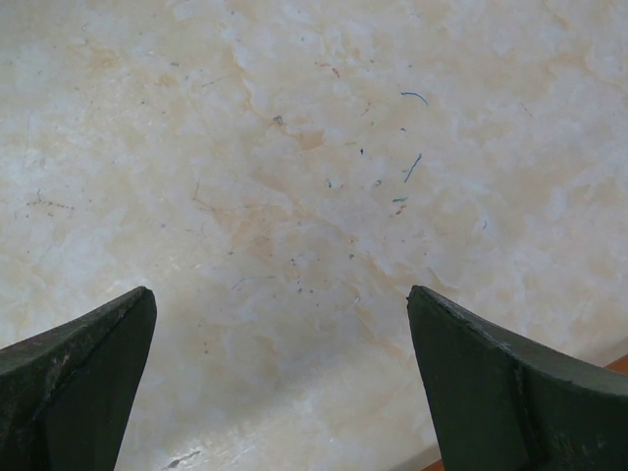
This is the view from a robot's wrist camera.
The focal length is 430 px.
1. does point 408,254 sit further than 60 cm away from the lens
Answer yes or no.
no
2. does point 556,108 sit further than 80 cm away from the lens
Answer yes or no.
no
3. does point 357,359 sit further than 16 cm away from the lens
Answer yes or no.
yes
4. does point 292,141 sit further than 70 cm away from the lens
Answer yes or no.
no
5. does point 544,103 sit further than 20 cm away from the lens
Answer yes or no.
yes
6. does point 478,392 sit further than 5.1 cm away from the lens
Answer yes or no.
yes
